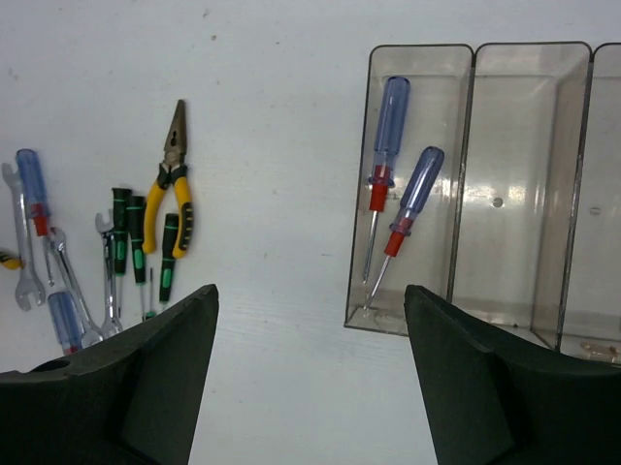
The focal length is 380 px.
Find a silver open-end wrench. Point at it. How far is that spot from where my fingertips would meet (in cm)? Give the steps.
Where the fingertips would meet: at (310, 295), depth ≈ 14.9 cm
Silver open-end wrench: at (29, 285), depth ≈ 45.2 cm
Forward = object depth − fingertip depth = 45.2 − 14.9 = 30.3 cm
Right of the fingertips ≈ -34.0 cm
Down from the fingertips ≈ 3.7 cm
Distance = √(forward² + right² + down²) = √(30.3² + (-34.0)² + 3.7²) = 45.7 cm
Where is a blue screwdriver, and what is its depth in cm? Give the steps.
Position in the image: (425, 173)
Opposite edges: (364, 309), (437, 147)
Size in the image = √((437 − 364)² + (309 − 147)²) = 178 px
True size ≈ 16.3 cm
Distance = focal length × true size ÷ size in the image = 380 × 16.3 ÷ 178 = 34.8 cm
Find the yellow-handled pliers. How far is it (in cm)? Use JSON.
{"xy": [173, 170], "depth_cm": 39.6}
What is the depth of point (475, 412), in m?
0.086
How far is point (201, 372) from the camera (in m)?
0.126
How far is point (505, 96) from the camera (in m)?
0.332
